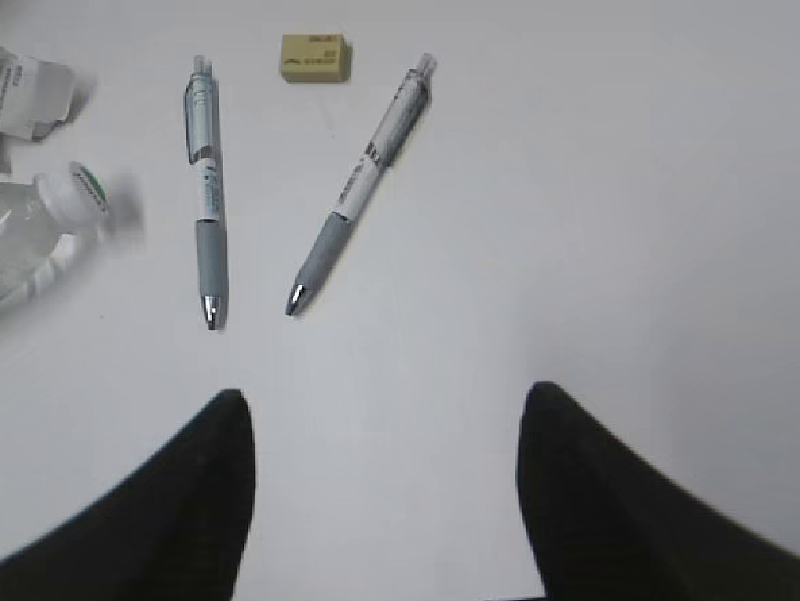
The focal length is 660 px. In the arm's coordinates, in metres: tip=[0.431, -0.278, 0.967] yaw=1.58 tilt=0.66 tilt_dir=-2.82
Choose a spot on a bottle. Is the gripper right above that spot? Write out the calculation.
Bottle: pixel (11, 223)
Spot straight below the gripper: (475, 431)
Offset right in the image ≈ -0.210 m
Offset up in the image ≈ 0.099 m
Image right, in the arm's axes = (cos(yaw), sin(yaw)) = (cos(1.58), sin(1.58)) = (-0.009, 1.000)
Image up, in the arm's axes = (-sin(yaw), cos(yaw)) = (-1.000, -0.009)
Move = offset right × image right + offset up × image up = -0.210 × (-0.009, 1.000) + 0.099 × (-1.000, -0.009) = (-0.097, -0.211) m
Target = tip + move = (0.431, -0.278) + (-0.097, -0.211) = (0.334, -0.489) m
Length of the move = √((-0.097)² + (-0.211)²) = 0.232 m
Lined up (within 0.02 m)? 0.232 ≥ 0.02, so no
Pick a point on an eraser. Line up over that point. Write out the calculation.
Eraser: pixel (312, 57)
Spot straight below the gripper: (475, 431)
Offset right in the image ≈ -0.074 m
Offset up in the image ≈ 0.186 m
Image right, in the arm's axes = (cos(yaw), sin(yaw)) = (cos(1.58), sin(1.58)) = (-0.009, 1.000)
Image up, in the arm's axes = (-sin(yaw), cos(yaw)) = (-1.000, -0.009)
Move = offset right × image right + offset up × image up = -0.074 × (-0.009, 1.000) + 0.186 × (-1.000, -0.009) = (-0.185, -0.076) m
Target = tip + move = (0.431, -0.278) + (-0.185, -0.076) = (0.246, -0.354) m
Length of the move = √((-0.185)² + (-0.076)²) = 0.200 m
Already lined up (within 0.02 m)? 0.200 ≥ 0.02, so no
